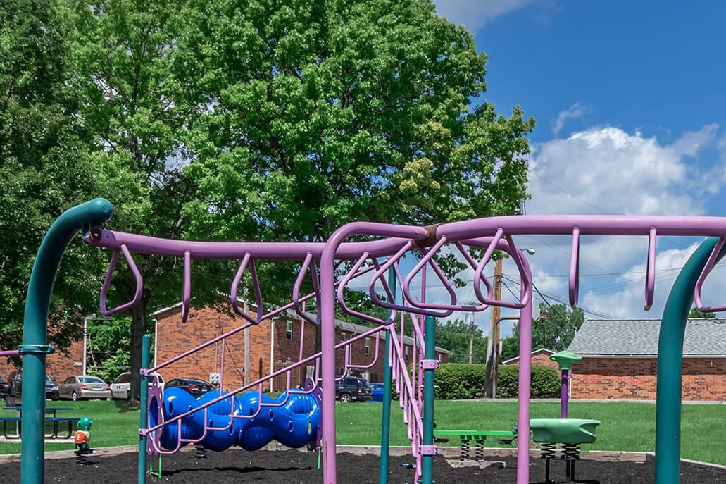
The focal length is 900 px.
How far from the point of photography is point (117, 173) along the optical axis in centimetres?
2753

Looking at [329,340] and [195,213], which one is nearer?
[329,340]

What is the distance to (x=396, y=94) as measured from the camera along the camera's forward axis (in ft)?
84.5

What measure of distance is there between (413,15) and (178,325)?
793 inches

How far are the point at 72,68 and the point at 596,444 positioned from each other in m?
20.3

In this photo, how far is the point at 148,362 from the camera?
1291 centimetres

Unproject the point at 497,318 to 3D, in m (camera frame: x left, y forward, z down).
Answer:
(-5.52, 36.25, 3.13)

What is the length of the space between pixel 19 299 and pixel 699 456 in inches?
640

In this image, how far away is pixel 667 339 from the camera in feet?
15.3

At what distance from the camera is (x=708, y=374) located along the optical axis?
4091cm

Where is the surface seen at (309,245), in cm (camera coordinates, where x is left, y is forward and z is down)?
(38, 676, 4)

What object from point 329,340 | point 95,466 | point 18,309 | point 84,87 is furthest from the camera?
point 84,87

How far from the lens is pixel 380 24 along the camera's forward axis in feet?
86.8

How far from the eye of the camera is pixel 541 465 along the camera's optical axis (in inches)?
513

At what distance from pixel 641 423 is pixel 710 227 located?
70.0 ft

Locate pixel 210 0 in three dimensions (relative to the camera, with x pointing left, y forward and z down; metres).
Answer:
(4.52, 28.56, -7.18)

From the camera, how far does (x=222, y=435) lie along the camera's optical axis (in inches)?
488

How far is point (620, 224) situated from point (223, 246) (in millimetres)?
3065

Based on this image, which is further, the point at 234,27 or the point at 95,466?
the point at 234,27

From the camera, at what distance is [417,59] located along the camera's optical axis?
26.0 metres

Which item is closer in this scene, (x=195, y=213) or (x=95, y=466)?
(x=95, y=466)

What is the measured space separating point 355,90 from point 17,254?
32.4 feet

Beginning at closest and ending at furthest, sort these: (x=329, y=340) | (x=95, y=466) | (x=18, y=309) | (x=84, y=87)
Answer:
(x=329, y=340) < (x=95, y=466) < (x=18, y=309) < (x=84, y=87)
